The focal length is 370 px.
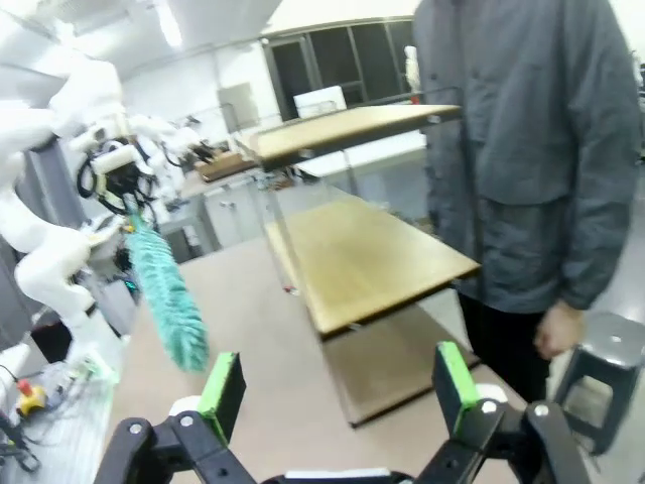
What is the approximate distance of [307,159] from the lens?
0.302 metres

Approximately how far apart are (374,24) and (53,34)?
564.2 centimetres

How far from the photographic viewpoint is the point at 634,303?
140.4 cm

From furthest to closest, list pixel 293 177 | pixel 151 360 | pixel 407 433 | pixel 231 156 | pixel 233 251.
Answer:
pixel 293 177
pixel 231 156
pixel 233 251
pixel 151 360
pixel 407 433

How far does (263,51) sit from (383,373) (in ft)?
20.581

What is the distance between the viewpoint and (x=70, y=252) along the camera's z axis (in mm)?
792

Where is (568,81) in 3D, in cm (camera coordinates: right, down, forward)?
(35.1, -24.3, 39.4)

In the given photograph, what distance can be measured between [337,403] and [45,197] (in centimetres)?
606.6

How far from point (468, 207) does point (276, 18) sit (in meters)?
5.985

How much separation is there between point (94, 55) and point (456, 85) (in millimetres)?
4461

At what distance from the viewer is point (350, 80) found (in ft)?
20.883

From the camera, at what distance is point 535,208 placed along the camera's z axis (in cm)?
50.8

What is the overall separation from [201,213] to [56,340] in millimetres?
1362

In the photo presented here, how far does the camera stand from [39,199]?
4.317 metres

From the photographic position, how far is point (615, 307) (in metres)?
1.450

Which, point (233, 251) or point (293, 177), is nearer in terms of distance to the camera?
point (233, 251)

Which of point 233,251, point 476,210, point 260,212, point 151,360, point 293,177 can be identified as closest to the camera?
point 476,210

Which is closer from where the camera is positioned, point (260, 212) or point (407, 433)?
point (407, 433)

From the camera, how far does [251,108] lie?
572.8cm

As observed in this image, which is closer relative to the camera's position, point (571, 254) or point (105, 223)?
point (571, 254)

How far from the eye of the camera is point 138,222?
24.19 inches

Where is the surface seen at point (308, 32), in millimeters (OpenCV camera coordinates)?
(-269, -3913, 5703)

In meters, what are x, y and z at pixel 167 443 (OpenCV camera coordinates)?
(-0.045, 0.056, 0.088)
